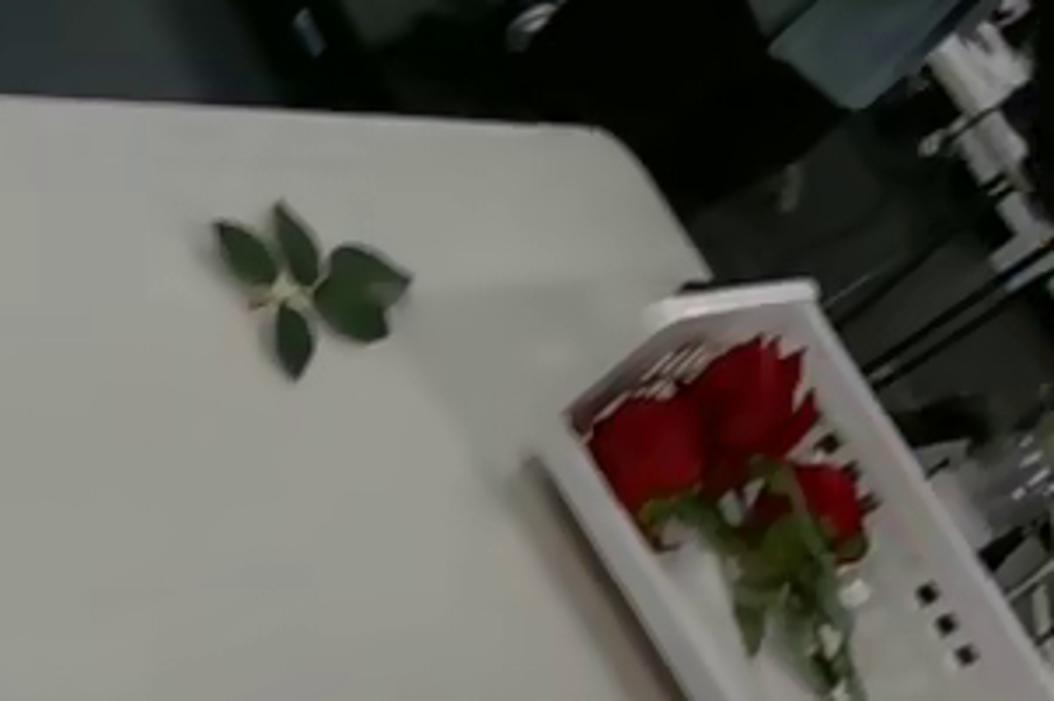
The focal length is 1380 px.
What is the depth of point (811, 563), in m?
0.884
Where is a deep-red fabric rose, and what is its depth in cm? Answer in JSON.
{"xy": [745, 406], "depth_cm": 80.7}
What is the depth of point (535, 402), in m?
0.854
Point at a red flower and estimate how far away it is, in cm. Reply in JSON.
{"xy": [643, 451], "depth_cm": 78.4}
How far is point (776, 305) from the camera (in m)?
0.892
